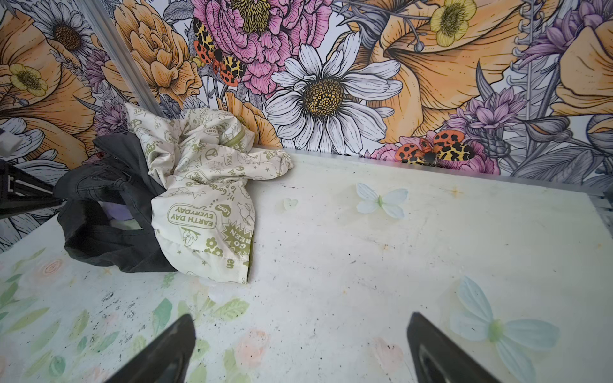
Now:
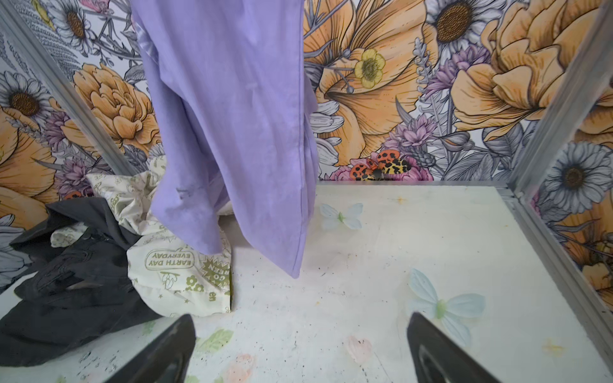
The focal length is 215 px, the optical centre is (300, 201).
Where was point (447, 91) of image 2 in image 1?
[556, 57]
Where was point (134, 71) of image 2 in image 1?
[173, 9]
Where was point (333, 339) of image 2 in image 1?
[358, 336]
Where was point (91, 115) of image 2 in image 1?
[130, 58]
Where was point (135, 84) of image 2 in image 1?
[173, 25]
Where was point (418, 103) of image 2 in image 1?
[507, 72]
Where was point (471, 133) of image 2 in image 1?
[573, 120]
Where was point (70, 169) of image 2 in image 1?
[108, 113]
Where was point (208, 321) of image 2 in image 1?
[224, 287]
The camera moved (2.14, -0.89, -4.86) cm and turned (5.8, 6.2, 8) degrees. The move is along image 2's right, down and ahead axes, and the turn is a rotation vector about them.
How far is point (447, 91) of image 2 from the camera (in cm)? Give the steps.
Match in image 1: (556, 57)
Lens distortion: small, but non-square pixels can throw off triangulation
Depth by eye ≈ 43.1 cm
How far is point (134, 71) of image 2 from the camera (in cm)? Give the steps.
Match in image 1: (173, 9)
Lens distortion: small, but non-square pixels can throw off triangulation
Depth by eye ≈ 56.6 cm
